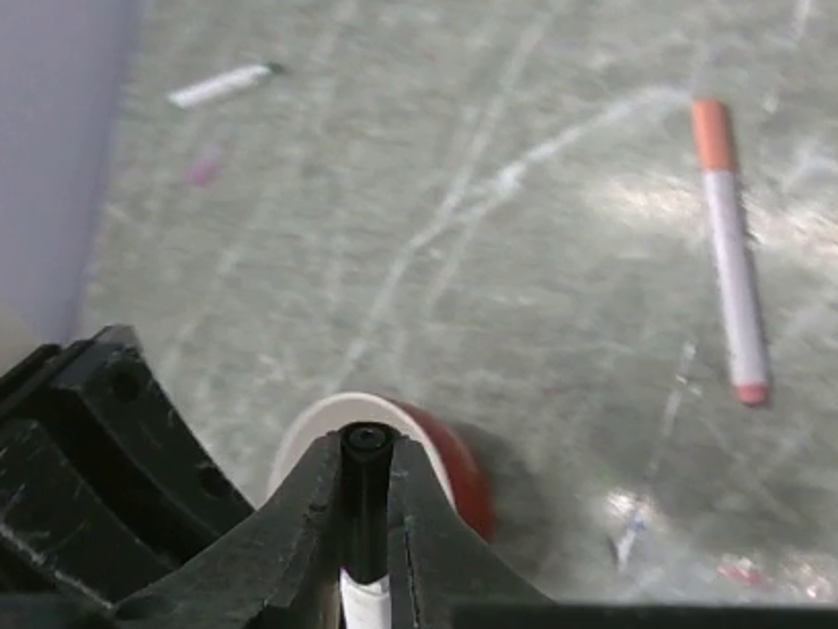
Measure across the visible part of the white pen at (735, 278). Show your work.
Real span ≈ 12.2 cm
Edge pixels: (709, 102), (755, 404)
Apparent span = √((755 − 709)² + (404 − 102)²) = 305 px
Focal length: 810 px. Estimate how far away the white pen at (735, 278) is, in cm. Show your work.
Depth = focal length × real span / apparent span = 810 × 12.2 / 305 = 32.4 cm
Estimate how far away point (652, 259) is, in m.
0.344
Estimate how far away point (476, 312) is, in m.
0.404
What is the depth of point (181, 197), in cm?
58.2
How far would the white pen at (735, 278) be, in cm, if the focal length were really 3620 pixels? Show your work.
Depth = focal length × real span / apparent span = 3620 × 12.2 / 305 = 144.8 cm
